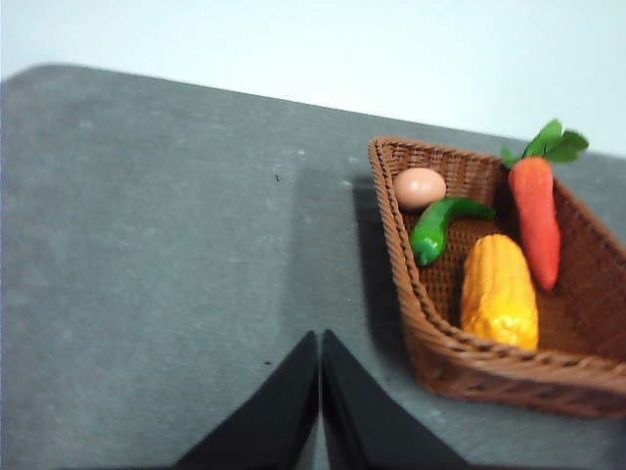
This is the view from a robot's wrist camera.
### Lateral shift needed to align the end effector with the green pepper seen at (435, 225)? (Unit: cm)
Just about 9.5 cm right.

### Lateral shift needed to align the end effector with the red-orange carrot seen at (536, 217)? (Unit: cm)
Just about 19.5 cm right.

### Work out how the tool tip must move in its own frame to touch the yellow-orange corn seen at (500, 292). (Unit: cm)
The TCP reaches the yellow-orange corn seen at (500, 292) after a tool-frame translation of 11.1 cm right, 6.0 cm down and 14.4 cm forward.

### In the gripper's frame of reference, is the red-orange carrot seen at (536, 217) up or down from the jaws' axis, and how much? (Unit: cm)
The TCP, moving up or down in gripper coordinates to center on the red-orange carrot seen at (536, 217), needs to go 5.6 cm down.

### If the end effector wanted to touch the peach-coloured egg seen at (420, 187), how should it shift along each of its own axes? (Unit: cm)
Go 9.6 cm right, 3.6 cm down and 31.6 cm forward.

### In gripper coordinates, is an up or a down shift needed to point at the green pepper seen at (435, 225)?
To aim directly at the green pepper seen at (435, 225), the end effector must shift, in its own frame, down.

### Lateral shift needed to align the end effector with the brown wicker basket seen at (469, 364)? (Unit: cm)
Just about 7.2 cm right.

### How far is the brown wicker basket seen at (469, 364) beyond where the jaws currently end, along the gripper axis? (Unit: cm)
7.8 cm more.

